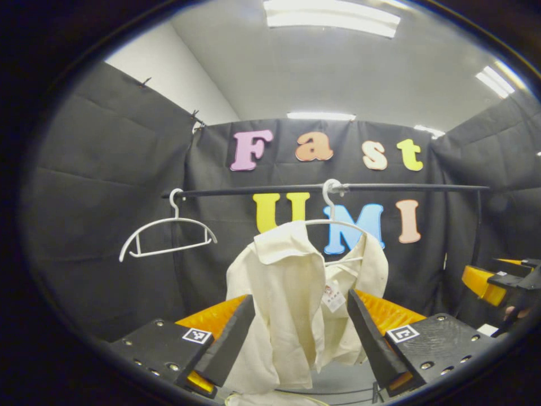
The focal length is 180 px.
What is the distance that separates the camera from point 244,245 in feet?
3.507

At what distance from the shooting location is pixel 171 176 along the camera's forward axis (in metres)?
1.127

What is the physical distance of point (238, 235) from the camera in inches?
42.97

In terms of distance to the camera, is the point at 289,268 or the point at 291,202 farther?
the point at 291,202

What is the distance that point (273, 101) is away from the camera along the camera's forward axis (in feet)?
7.775

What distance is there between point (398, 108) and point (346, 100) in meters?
0.838

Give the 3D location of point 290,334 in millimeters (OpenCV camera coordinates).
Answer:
(26, 293, 264)

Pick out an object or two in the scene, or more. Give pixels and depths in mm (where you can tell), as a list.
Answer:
- empty white hanger [167, 242]
- black rail [389, 187]: 344 mm
- cream shirt [299, 304]: 285 mm

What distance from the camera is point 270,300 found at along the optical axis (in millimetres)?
266

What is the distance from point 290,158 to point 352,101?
1918 millimetres

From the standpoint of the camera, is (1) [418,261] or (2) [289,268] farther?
(1) [418,261]

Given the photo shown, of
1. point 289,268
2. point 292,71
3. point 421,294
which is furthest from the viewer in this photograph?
point 292,71

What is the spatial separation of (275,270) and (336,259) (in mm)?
814

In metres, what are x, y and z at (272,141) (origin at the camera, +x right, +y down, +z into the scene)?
(0.003, -0.490, 1.195)

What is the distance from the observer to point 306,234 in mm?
311

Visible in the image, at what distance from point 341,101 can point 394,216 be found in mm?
2193

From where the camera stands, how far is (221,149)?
1.261 metres

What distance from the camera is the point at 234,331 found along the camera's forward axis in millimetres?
90
